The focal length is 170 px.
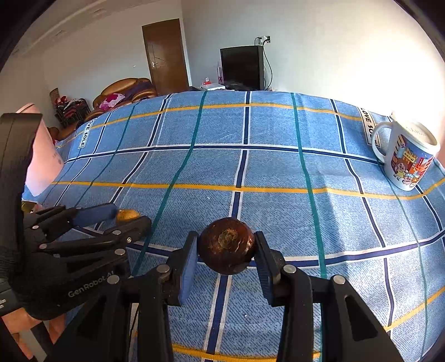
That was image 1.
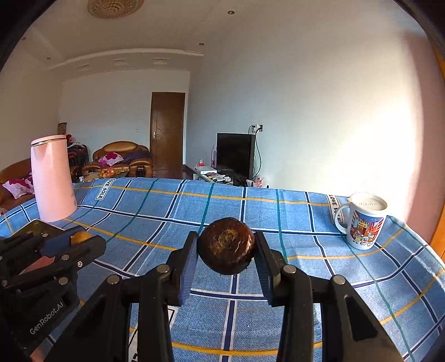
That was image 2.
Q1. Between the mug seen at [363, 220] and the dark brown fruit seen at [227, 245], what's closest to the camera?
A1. The dark brown fruit

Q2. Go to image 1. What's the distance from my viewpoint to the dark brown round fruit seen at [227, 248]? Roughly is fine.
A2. Approximately 10 cm

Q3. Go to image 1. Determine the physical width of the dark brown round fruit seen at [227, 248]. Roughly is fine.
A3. Approximately 4 cm

